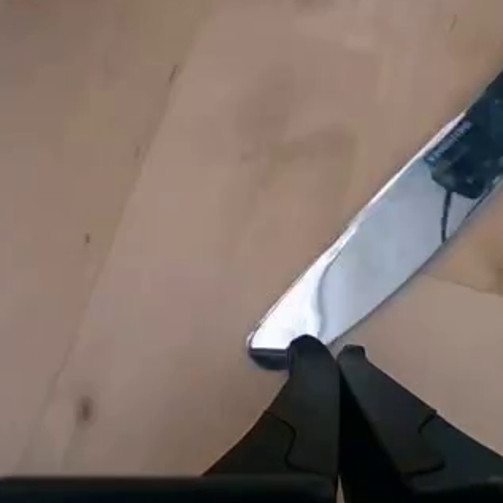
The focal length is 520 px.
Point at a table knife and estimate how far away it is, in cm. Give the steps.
Location: (445, 184)
Edge pixels: (419, 152), (477, 210)
Span in pixels = sqrt((477 - 419)^2 + (210 - 152)^2) = 82 px
Real span ≈ 2.0 cm
Distance from the camera = focal length * real span / span in pixels = 520 * 2.0 / 82 = 12.7 cm
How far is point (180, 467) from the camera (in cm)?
9.9
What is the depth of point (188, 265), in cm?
11.0
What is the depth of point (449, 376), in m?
0.110
